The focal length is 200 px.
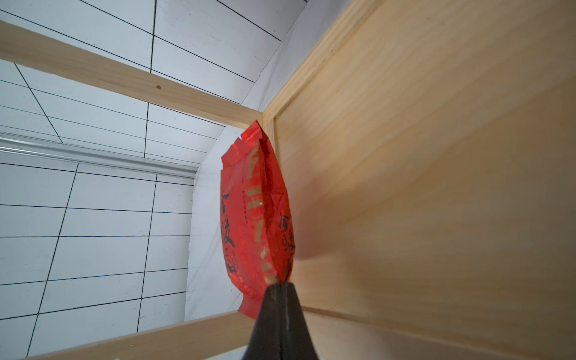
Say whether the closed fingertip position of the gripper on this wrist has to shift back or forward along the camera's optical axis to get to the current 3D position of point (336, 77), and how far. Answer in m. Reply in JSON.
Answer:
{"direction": "forward", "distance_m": 0.037}

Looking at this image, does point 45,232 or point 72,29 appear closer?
point 72,29

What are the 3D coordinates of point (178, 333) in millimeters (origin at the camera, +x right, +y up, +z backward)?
(-59, -83, -116)

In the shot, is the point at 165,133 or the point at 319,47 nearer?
the point at 319,47

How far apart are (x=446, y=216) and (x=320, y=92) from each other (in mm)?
105

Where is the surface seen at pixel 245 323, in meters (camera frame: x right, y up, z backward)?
(-0.023, -0.090, -0.135)

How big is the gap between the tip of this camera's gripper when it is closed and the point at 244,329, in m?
0.06

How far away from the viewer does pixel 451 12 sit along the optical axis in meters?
0.08

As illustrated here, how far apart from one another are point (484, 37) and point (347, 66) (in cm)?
6.6

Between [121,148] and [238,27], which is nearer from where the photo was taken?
[238,27]

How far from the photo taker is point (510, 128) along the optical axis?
6.3 cm

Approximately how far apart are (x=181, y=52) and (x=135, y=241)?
17.78 inches

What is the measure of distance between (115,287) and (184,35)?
1.719 ft

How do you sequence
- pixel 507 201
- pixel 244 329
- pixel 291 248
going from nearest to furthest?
1. pixel 507 201
2. pixel 291 248
3. pixel 244 329

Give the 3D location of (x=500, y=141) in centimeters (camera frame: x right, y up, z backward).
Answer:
(7.1, 1.2, -6.5)

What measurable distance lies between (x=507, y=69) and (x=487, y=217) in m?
0.05

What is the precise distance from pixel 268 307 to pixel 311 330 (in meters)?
0.06

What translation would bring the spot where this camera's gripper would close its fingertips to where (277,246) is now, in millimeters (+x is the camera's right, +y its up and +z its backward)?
(-2, 21, -1)

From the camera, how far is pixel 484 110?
0.226 feet

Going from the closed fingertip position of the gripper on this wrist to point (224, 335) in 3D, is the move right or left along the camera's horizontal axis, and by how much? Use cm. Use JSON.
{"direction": "left", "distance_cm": 3.6}

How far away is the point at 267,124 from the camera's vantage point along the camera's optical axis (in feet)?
0.65

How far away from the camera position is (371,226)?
0.10 m

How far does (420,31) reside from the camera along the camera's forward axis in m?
0.09

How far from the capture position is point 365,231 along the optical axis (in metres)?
0.10

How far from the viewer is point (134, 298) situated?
477 millimetres

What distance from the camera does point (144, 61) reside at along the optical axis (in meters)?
0.29

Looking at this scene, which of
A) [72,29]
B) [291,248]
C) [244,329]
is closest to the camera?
[291,248]
